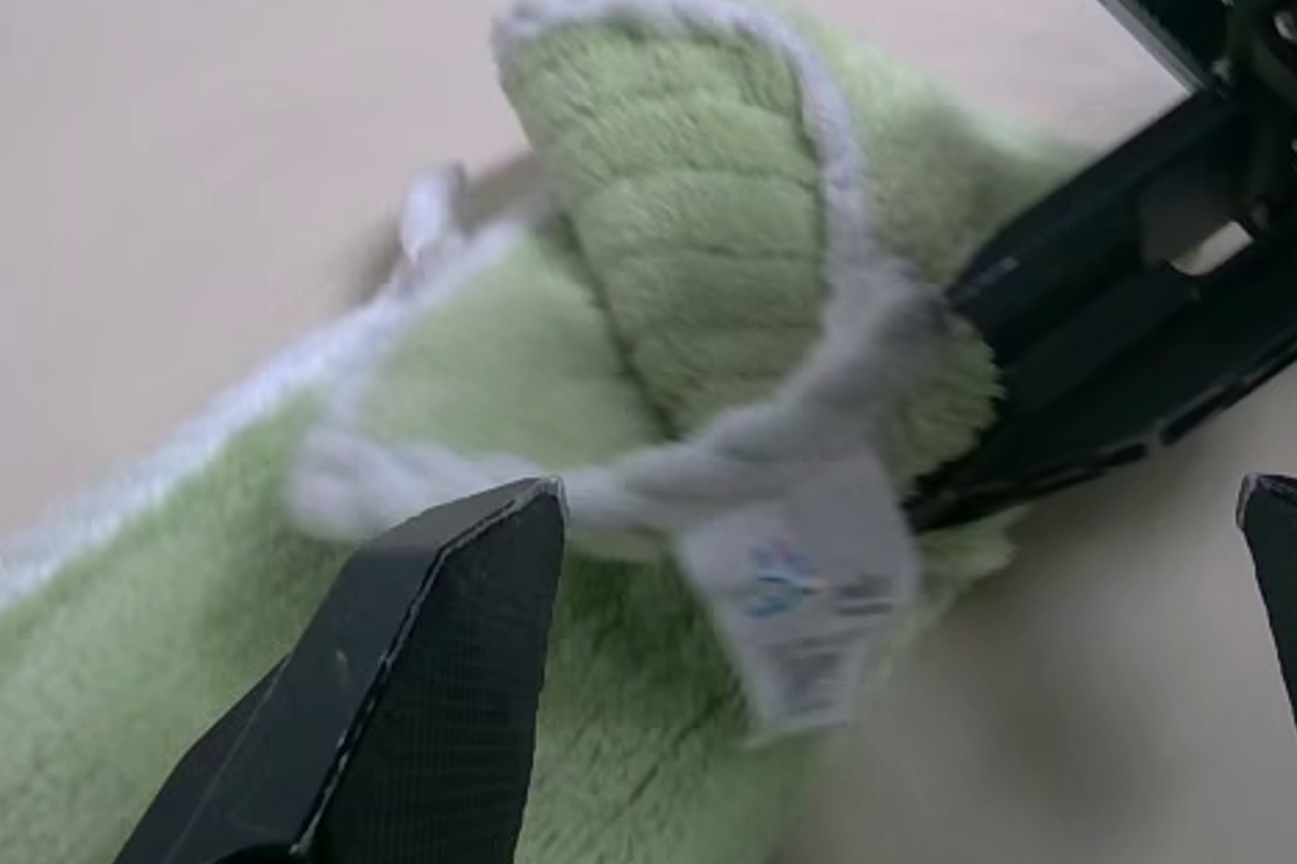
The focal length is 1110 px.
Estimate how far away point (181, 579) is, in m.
0.152
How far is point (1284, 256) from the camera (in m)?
0.128
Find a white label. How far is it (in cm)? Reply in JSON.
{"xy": [806, 576], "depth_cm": 13.0}
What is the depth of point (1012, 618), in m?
0.157
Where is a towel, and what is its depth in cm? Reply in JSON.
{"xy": [762, 187], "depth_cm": 15.7}
